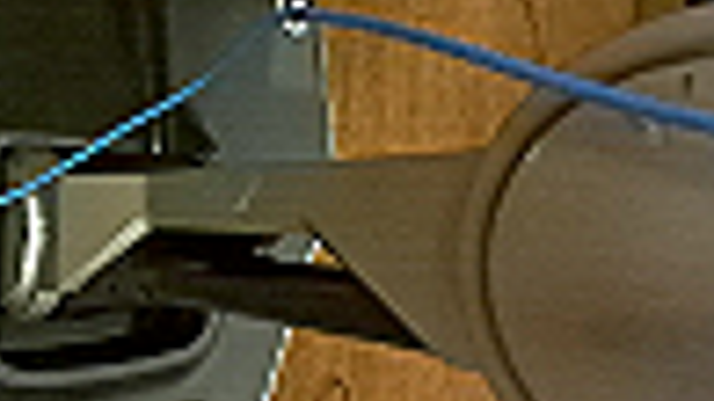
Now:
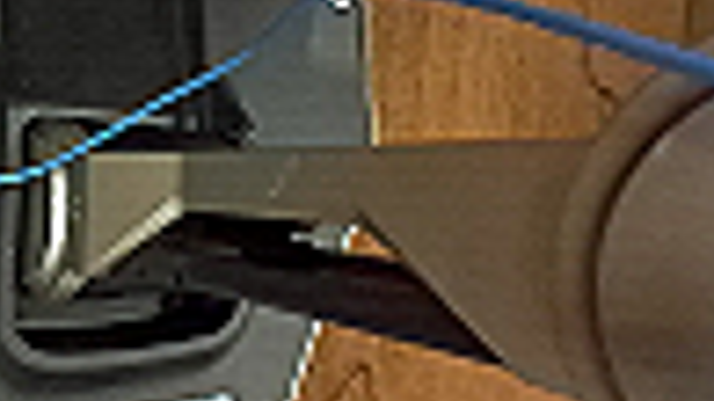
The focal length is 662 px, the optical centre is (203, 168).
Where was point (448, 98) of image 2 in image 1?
[406, 115]
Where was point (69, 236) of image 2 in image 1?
[42, 258]
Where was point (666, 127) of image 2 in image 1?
[533, 137]
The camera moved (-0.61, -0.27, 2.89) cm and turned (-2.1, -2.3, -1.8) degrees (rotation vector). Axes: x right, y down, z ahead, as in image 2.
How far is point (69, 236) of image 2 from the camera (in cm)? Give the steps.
Match in image 1: (42, 258)
Lens distortion: small
Without the rotation = (42, 258) rotated by (2.1, 2.3, 1.8) degrees = (68, 228)
Shift in y = 228 - 236 = -8 px, too small to triangulate
Depth ≈ 40.8 cm
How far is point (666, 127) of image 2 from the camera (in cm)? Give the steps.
Match in image 1: (533, 137)
Lens distortion: small
Without the rotation = (533, 137) rotated by (2.1, 2.3, 1.8) degrees = (569, 123)
Shift in x = 569 - 666 = -97 px
Pixels from centre = 569 - 203 = 366 px
Depth = (focal length * move right - pixels from centre * move ahead) / shift = (662 * (-0.61) - 366 * 2.89) / (-97) = (-403.82 - 1057.74) / (-97) = -1461.56 / (-97) = 15.1 cm
